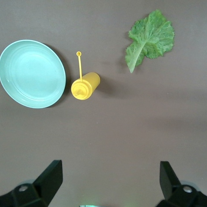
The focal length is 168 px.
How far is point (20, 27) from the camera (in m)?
0.469
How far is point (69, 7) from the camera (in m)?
0.450
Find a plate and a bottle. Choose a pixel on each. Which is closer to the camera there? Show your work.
Plate: pixel (31, 73), depth ≈ 50.1 cm
Bottle: pixel (84, 85), depth ≈ 36.2 cm
Compare the depths: 36.2 < 50.1
Closer to the camera: bottle
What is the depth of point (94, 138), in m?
0.564
